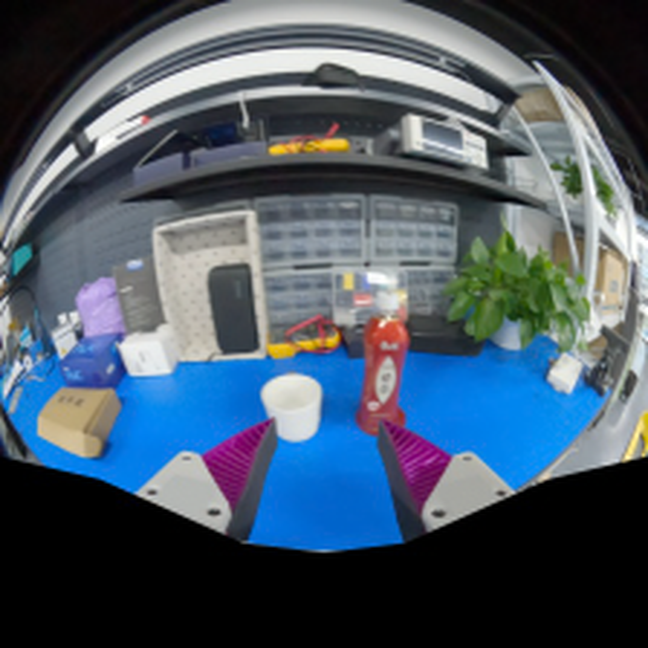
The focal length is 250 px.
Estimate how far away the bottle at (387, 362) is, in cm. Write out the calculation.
True size ≈ 5.2 cm
Endpoints: (366, 361), (404, 364)
Size in pixels = sqrt((404 - 366)^2 + (364 - 361)^2) = 38 px
Distance = focal length * true size / size in pixels = 250 * 5.2 / 38 = 34.2 cm
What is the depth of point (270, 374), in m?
0.550
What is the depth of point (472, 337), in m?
0.547
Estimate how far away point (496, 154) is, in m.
0.642
